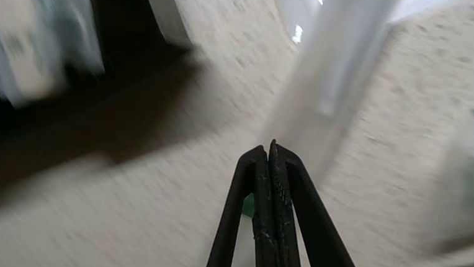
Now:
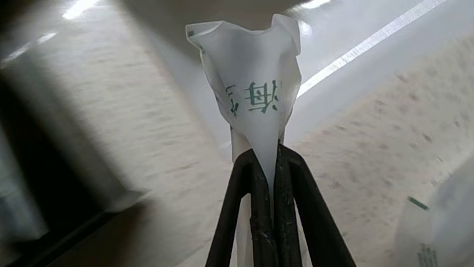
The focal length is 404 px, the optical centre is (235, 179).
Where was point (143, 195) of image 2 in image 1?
[201, 53]
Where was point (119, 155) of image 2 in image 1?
[188, 9]
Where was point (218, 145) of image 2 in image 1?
[286, 20]
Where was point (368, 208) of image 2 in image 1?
[426, 123]
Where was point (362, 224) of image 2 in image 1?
[414, 139]
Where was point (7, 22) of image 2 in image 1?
out of view
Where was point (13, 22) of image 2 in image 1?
out of view
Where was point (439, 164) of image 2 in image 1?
out of view
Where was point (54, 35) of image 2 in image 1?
out of view
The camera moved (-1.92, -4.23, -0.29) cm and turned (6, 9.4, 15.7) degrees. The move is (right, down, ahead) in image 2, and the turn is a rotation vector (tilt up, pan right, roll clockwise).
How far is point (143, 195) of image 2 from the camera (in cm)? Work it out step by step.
In image 1: (201, 53)
Lens distortion: small
Without the rotation = (201, 53) rotated by (-6, -9.4, -15.7) degrees = (107, 117)
Shift in y = 117 − 195 = -78 px
Pixels from centre = 117 − 179 = -62 px
Depth = (focal length × move down − pixels from centre × move ahead) ÷ shift = (404 × (-4.23) − (-62) × (-0.29)) ÷ (-78) = (-1708.92 − 17.98) ÷ (-78) = -1726.9 ÷ (-78) = 22.1 cm
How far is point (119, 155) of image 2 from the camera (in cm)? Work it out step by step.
In image 1: (188, 9)
Lens distortion: small
Without the rotation = (188, 9) rotated by (-6, -9.4, -15.7) degrees = (83, 78)
Shift in y = 78 − 155 = -77 px
Pixels from centre = 78 − 179 = -101 px
Depth = (focal length × move down − pixels from centre × move ahead) ÷ shift = (404 × (-4.23) − (-101) × (-0.29)) ÷ (-77) = (-1708.92 − 29.29) ÷ (-77) = -1738.21 ÷ (-77) = 22.6 cm
